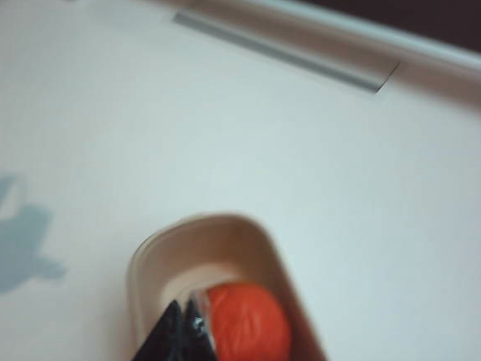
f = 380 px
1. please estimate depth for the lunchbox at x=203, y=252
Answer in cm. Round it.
33cm
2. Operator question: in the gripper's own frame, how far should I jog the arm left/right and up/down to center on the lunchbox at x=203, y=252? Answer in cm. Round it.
left by 1cm / down by 16cm
